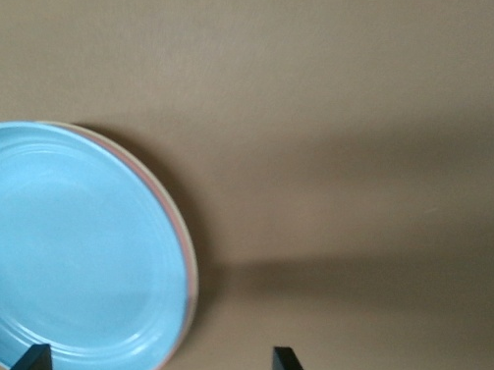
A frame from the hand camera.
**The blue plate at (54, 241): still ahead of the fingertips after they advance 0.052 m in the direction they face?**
Yes.

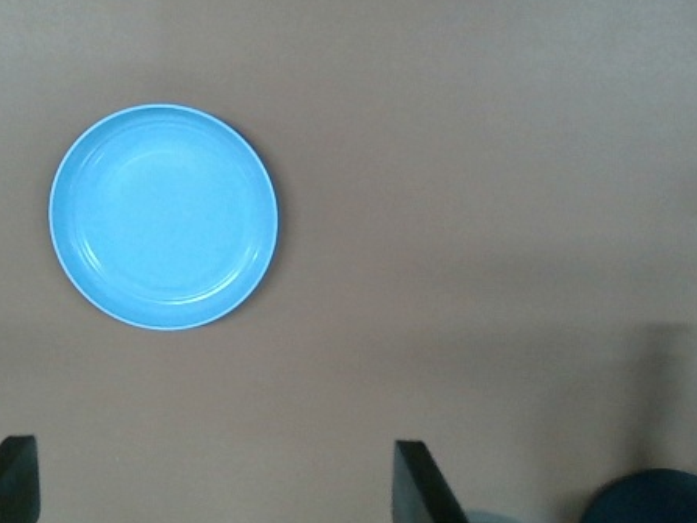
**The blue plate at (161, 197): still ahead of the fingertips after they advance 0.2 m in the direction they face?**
Yes.

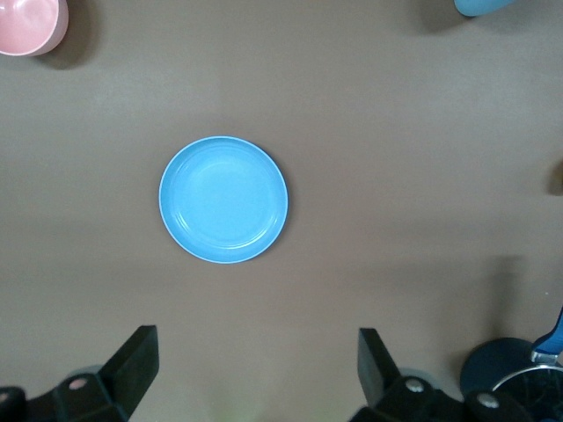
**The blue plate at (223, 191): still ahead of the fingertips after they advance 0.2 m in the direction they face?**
Yes.

